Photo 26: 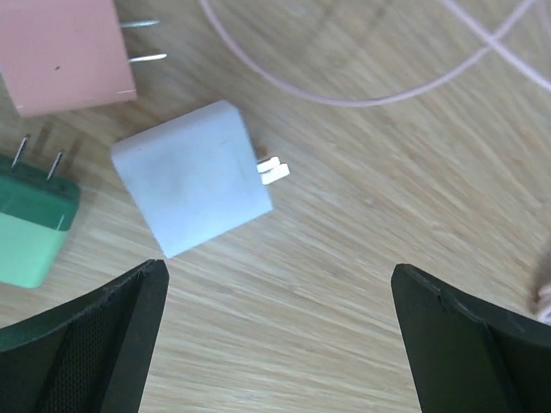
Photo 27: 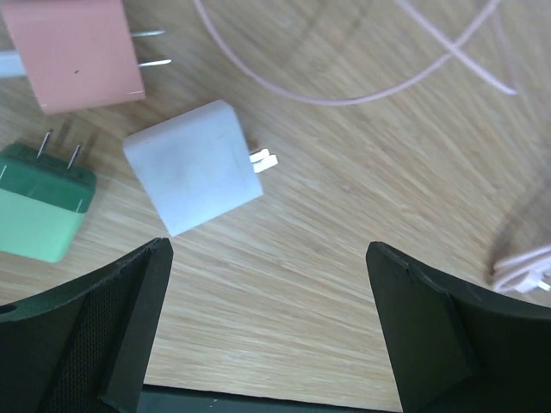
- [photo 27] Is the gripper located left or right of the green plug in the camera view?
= right
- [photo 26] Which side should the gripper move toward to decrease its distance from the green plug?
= left
